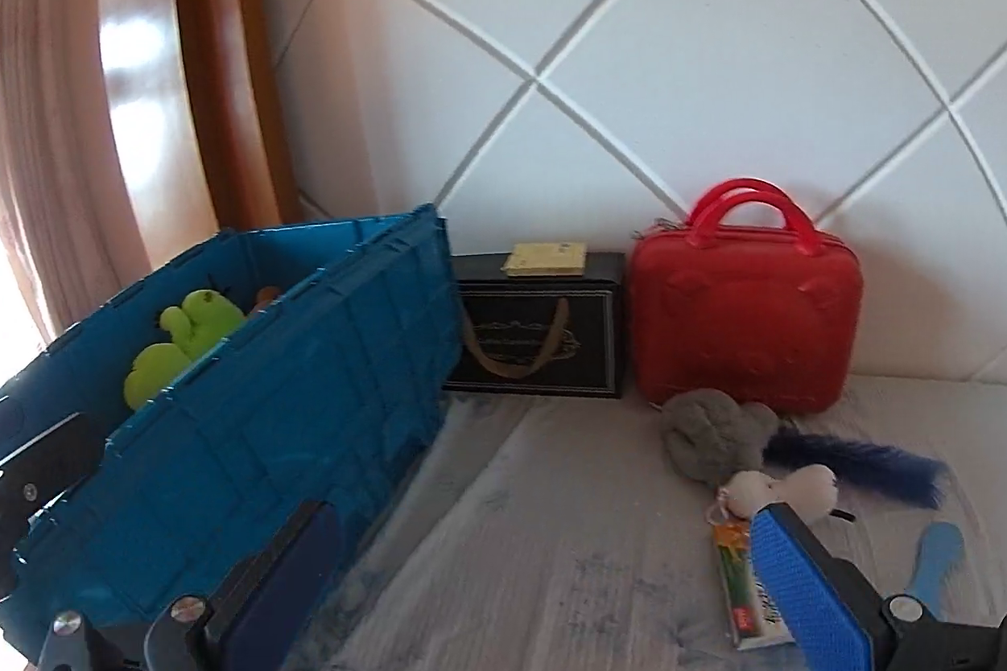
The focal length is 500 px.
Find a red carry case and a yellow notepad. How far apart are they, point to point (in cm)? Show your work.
Red carry case: at (745, 317), depth ≈ 54.3 cm
Yellow notepad: at (548, 258), depth ≈ 66.2 cm
Offset in the image plane ≈ 24.6 cm
Depth offset = 66.2 - 54.3 = 11.9 cm
Distance = √(offset in the image plane² + depth offset²) = √(24.6² + 11.9²) = 27.3 cm
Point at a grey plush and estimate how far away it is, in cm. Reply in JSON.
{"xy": [713, 434], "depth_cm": 51.8}
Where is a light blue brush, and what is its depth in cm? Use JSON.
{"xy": [938, 562], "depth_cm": 37.4}
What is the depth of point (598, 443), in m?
0.63
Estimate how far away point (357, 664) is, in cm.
38.5
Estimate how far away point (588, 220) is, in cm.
71.0
